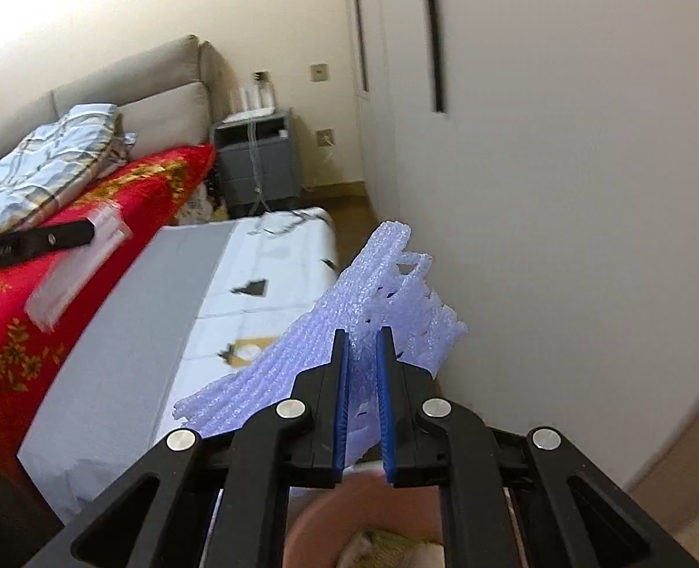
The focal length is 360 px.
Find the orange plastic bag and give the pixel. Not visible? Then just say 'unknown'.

unknown

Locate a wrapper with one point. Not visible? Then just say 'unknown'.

<72, 268>

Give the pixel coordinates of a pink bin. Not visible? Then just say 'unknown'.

<310, 559>

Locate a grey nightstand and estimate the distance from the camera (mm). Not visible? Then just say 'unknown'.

<262, 155>, 1386 millimeters

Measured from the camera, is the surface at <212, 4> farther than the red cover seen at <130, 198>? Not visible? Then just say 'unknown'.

Yes.

